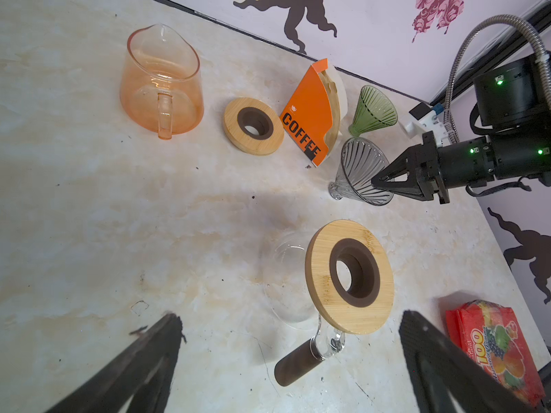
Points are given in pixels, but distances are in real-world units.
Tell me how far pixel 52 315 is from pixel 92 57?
0.306 m

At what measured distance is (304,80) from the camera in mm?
350

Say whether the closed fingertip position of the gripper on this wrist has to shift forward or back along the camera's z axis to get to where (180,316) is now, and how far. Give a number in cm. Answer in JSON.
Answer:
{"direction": "forward", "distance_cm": 16.5}

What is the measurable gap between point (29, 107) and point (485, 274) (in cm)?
84.4

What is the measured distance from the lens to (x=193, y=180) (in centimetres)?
32.1

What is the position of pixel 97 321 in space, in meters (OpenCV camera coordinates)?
(-0.167, 0.102, 0.234)

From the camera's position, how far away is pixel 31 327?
0.217 m

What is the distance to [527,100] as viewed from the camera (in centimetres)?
22.1

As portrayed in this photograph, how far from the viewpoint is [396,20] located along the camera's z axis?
0.545m

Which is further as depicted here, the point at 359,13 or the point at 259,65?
the point at 359,13

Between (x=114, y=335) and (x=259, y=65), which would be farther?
(x=259, y=65)

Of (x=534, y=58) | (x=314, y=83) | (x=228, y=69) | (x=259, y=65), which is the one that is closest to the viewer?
(x=534, y=58)

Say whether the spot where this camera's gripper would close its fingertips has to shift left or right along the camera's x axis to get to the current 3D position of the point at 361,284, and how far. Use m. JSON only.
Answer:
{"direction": "right", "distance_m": 0.083}

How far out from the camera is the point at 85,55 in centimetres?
32.5

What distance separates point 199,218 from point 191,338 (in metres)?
0.128

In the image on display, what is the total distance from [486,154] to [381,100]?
256mm

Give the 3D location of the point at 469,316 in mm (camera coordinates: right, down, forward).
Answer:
(331, 175, 379)

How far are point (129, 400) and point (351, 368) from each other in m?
0.313

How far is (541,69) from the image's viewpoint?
8.11 inches

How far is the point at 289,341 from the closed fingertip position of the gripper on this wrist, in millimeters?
228

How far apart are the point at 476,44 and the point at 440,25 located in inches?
6.86

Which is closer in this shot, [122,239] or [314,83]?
[122,239]

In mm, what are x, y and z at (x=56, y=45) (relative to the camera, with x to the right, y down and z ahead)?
(-287, -199, 314)

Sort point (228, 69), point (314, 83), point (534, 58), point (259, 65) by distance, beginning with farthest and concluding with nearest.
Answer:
point (259, 65)
point (228, 69)
point (314, 83)
point (534, 58)

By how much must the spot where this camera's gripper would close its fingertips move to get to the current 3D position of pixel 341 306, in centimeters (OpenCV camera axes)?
(5.3, 3.4, 10.7)

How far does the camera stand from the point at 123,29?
36.5cm

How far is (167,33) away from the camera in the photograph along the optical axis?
11.41 inches
